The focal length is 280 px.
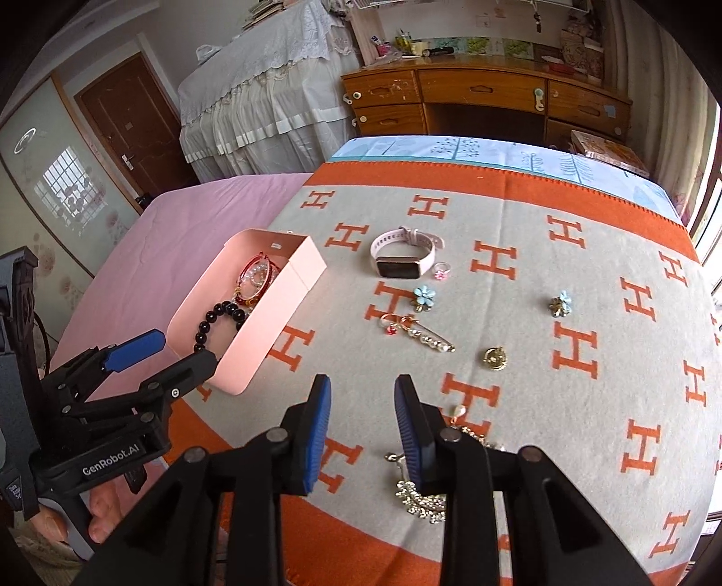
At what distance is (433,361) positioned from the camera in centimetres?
21.5

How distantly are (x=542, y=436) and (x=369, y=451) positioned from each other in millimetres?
132

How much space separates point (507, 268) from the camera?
9.49 inches

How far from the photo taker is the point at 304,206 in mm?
397

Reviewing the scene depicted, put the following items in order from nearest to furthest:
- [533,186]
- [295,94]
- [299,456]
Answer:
1. [299,456]
2. [533,186]
3. [295,94]

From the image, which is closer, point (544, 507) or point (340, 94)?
point (544, 507)

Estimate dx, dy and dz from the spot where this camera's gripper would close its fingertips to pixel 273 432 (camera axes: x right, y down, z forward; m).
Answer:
(-0.028, 0.001, -0.053)

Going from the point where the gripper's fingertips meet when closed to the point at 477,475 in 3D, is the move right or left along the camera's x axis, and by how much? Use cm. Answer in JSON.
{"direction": "right", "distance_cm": 2.8}

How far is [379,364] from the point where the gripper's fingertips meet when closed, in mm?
99

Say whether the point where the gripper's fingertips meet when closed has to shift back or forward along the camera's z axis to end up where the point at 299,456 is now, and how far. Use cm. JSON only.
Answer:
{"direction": "back", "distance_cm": 5.9}

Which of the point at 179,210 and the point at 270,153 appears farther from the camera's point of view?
the point at 270,153

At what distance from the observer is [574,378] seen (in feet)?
0.552

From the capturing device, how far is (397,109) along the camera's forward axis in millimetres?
936

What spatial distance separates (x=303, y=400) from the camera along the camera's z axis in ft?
0.748

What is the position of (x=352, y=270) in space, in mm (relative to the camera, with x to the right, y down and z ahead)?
(-10, -43, 294)

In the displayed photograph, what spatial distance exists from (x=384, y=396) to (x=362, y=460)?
0.054m

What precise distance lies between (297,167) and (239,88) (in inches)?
25.10

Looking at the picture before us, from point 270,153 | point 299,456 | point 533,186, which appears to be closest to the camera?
point 299,456

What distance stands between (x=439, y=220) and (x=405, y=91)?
94.8 centimetres

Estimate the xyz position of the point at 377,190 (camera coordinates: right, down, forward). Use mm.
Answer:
(21, -172, 367)

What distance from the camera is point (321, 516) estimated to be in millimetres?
168

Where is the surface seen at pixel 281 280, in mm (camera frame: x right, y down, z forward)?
(-77, -29, 256)

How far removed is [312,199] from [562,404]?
413 millimetres

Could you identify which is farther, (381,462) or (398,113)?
(398,113)

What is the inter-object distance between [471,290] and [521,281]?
5.1 cm

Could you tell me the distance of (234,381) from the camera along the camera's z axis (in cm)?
23.7

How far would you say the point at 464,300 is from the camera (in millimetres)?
236
